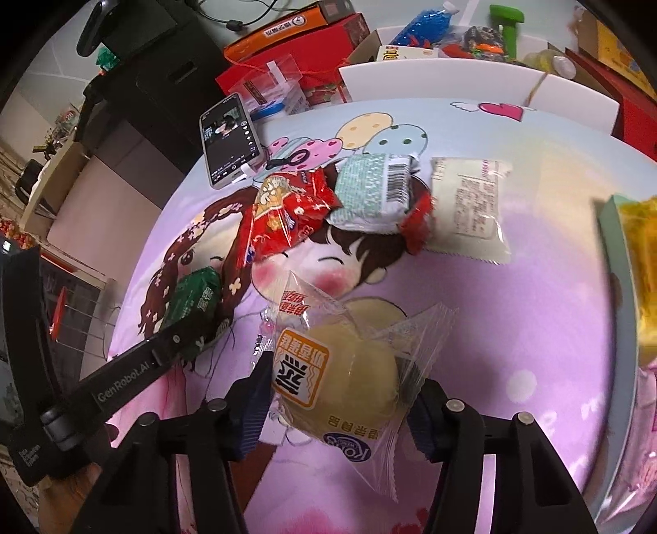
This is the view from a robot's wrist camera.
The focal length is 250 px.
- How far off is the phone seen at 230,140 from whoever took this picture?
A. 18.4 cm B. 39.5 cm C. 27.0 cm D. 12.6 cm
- C
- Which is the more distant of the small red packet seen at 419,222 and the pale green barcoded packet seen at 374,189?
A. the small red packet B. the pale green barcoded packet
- B
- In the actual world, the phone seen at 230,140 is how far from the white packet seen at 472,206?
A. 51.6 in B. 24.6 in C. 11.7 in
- C
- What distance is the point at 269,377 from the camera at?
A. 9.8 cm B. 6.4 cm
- A
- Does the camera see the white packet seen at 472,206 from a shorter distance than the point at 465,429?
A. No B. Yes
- A
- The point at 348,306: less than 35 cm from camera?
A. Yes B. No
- A
